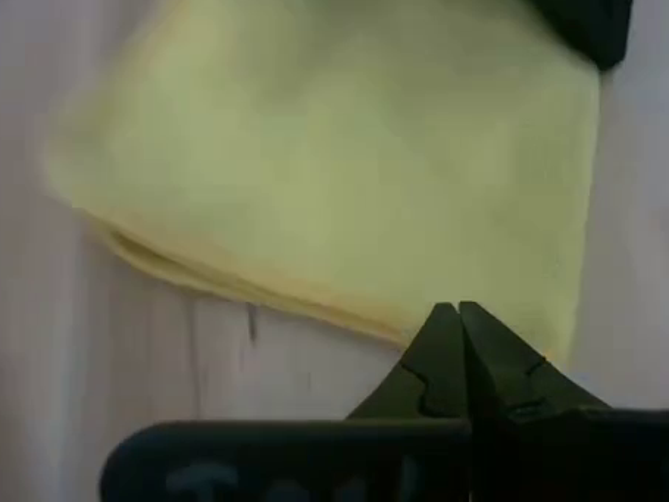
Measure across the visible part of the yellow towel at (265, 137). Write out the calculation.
True size ≈ 17.9 cm
Opposite edges: (66, 115), (589, 174)
Size in the image = √((589 - 66)² + (174 - 115)²) = 526 px
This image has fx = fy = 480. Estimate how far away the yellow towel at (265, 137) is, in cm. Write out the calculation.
Depth = focal length × true size / size in the image = 480 × 17.9 / 526 = 16.3 cm
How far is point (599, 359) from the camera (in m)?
0.135
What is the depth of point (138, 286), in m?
0.140
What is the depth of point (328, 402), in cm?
12.7
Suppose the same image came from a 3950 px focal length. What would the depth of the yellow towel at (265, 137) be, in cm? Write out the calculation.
Depth = focal length × true size / size in the image = 3950 × 17.9 / 526 = 134.4 cm
